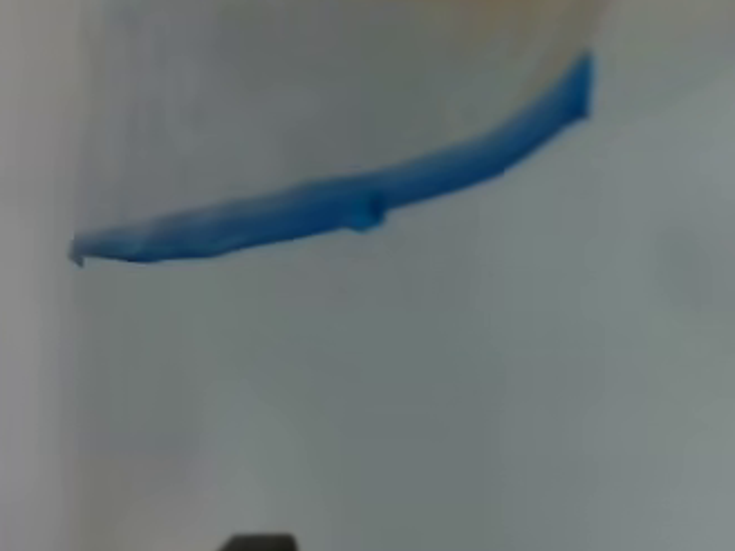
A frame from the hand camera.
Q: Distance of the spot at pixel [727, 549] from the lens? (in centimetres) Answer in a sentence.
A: Its depth is about 31.1 cm.
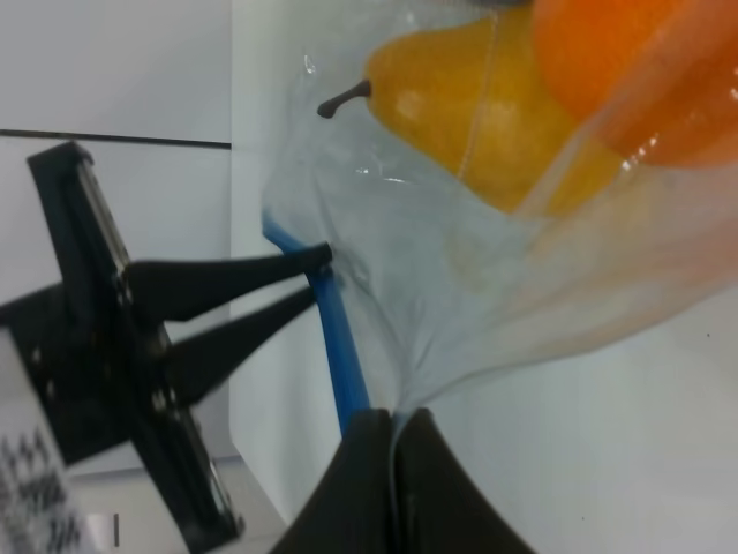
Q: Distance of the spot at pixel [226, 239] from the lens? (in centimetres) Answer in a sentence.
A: Its depth is about 75.3 cm.
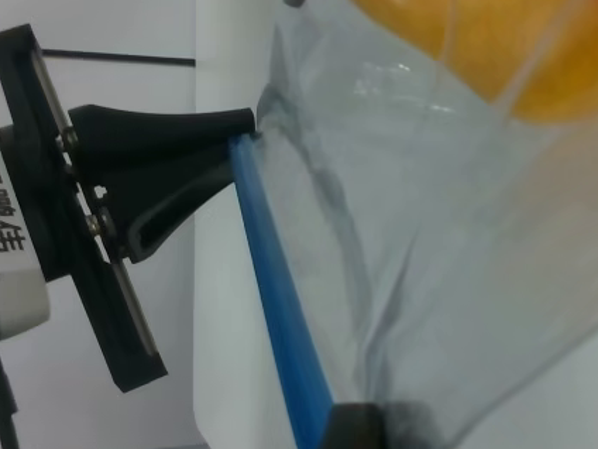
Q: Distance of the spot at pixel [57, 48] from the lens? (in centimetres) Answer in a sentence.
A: Its depth is about 69.8 cm.
